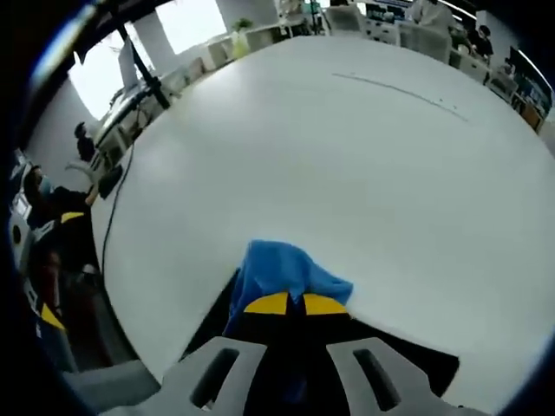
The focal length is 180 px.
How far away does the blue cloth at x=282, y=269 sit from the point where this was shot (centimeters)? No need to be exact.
12 cm
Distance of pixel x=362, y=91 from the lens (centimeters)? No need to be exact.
25 cm
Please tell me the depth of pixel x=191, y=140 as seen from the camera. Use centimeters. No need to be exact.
27 cm
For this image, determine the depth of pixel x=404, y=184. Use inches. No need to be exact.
6 in
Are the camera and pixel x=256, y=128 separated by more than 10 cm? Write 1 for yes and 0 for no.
1
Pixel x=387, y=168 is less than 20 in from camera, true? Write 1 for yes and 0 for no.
1
